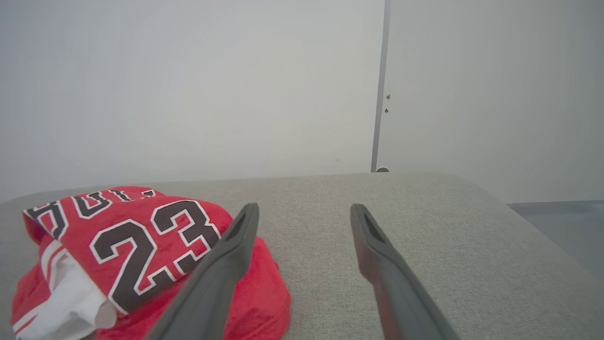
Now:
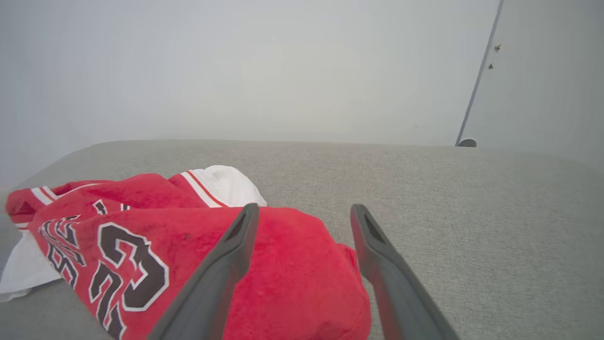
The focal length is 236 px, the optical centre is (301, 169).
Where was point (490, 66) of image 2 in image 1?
[386, 110]
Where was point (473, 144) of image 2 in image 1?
[386, 171]
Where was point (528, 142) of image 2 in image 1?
[427, 167]
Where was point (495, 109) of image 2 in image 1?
[396, 143]
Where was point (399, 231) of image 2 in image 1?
[309, 237]
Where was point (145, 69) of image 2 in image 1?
[79, 119]
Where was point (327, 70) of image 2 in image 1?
[258, 117]
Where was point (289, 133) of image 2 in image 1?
[228, 173]
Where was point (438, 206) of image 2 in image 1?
[340, 216]
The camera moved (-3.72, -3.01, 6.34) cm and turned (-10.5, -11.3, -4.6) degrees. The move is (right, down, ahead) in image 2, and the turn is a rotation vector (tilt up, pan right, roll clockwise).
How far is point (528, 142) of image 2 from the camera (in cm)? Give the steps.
Match in image 1: (427, 167)
Lens distortion: too large to triangulate
Depth ≈ 58.2 cm
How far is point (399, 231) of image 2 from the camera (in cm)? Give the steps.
Match in image 1: (309, 237)
Lens distortion: small
With the camera's turn undone = (309, 237) rotated by (10.5, 11.3, 4.6) degrees = (352, 195)
Disparity in x = 352 - 399 = -47 px
Pixels from centre = 352 - 301 = 51 px
Depth = (focal length * move right - pixels from centre * move ahead) / disparity = (236 * (-3.72) - 51 * 6.34) / (-47) = (-877.92 - 323.34) / (-47) = -1201.26 / (-47) = 25.6 cm
